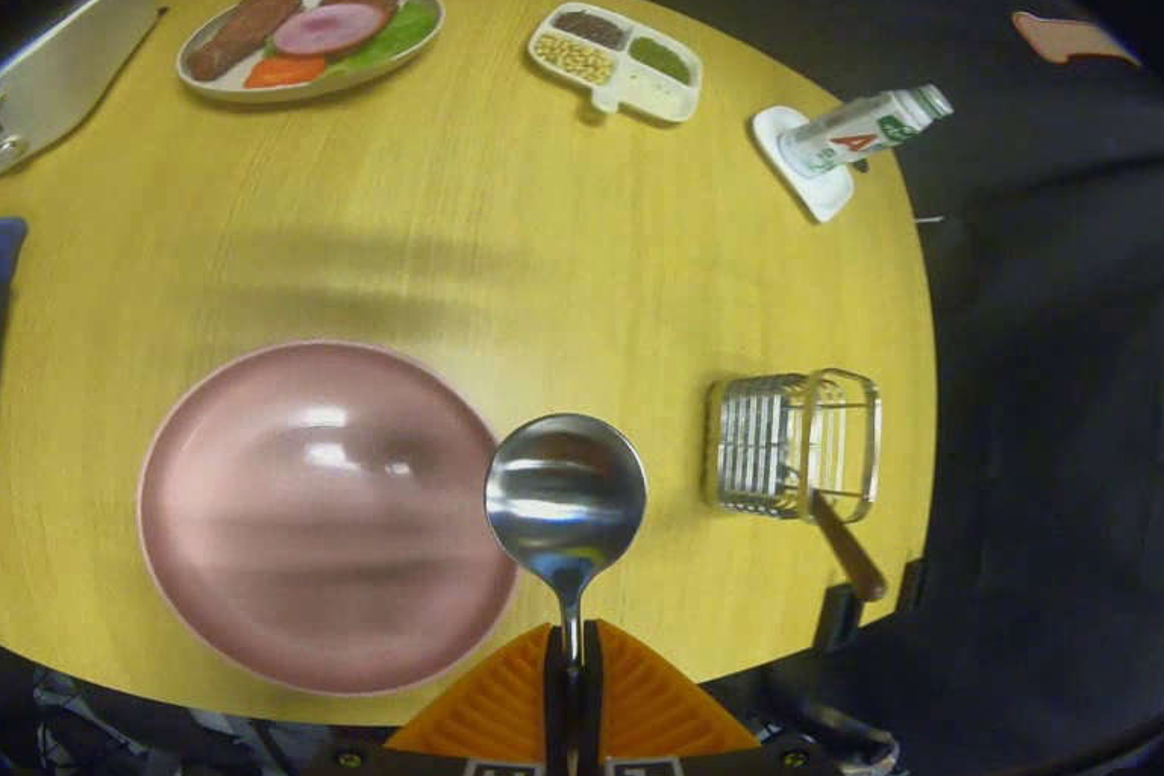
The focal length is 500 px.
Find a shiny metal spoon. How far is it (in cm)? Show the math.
Location: (563, 475)
Edge pixels: (485, 502), (618, 559)
Size in pixels = sqrt((618 - 485)^2 + (559 - 502)^2) = 145 px
Actual size ≈ 4.0 cm
Distance from the camera = focal length * actual size / size in pixels = 500 * 4.0 / 145 = 13.8 cm
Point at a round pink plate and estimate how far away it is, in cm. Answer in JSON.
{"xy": [334, 570], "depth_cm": 23.5}
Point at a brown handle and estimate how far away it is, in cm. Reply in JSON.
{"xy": [852, 558], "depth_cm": 19.9}
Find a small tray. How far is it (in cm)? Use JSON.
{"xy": [637, 88], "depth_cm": 32.3}
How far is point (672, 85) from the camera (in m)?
0.337
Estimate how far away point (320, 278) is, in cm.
24.2
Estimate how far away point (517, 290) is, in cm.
29.2
